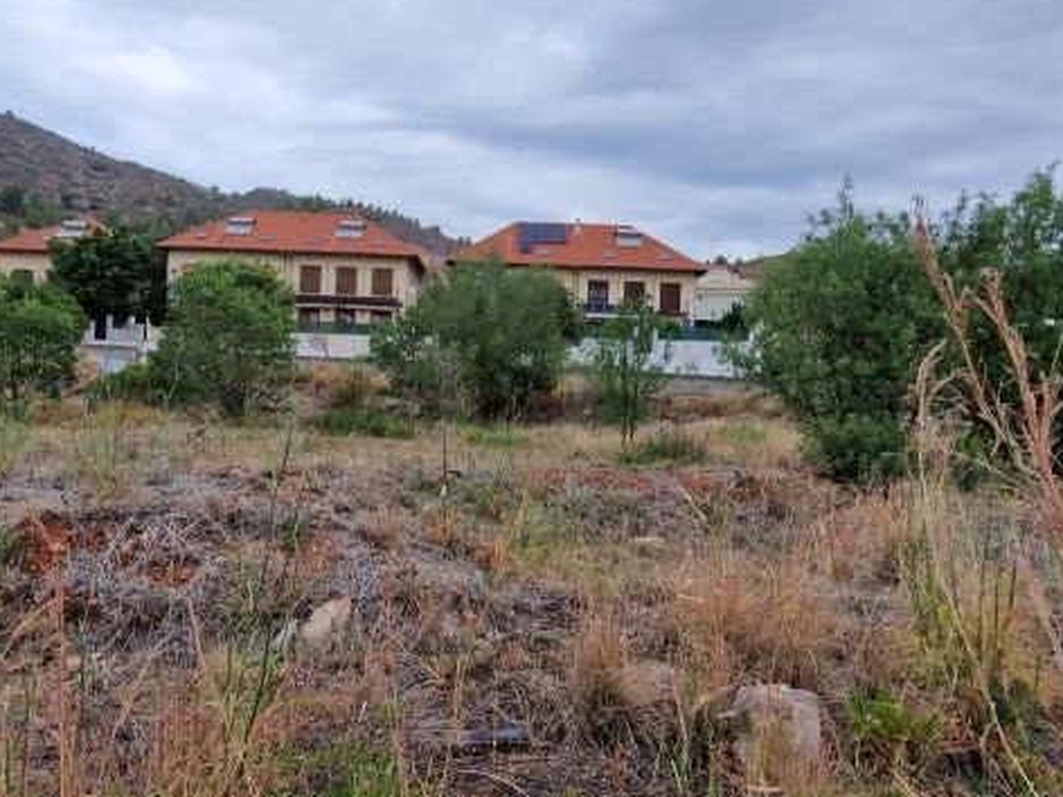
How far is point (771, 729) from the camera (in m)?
2.041
